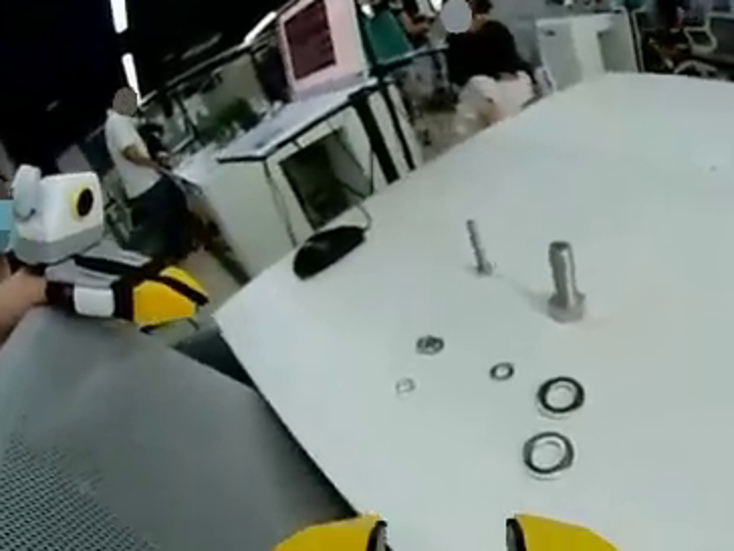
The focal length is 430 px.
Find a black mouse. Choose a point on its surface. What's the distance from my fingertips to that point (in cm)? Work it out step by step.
Where the fingertips would meet: pixel (461, 505), depth ≈ 12.8 cm
Black mouse: pixel (327, 247), depth ≈ 56.7 cm
Ahead = object depth - fingertip depth = 56.7 - 12.8 = 43.9 cm
Right of the fingertips ≈ -14.6 cm
Down from the fingertips ≈ -17.1 cm
Straight-line distance = sqrt(ahead^2 + right^2 + down^2) = sqrt(43.9^2 + (-14.6)^2 + (-17.1)^2) = 49.3 cm
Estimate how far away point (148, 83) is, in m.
3.609
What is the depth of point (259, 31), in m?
4.024
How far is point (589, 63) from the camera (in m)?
2.931
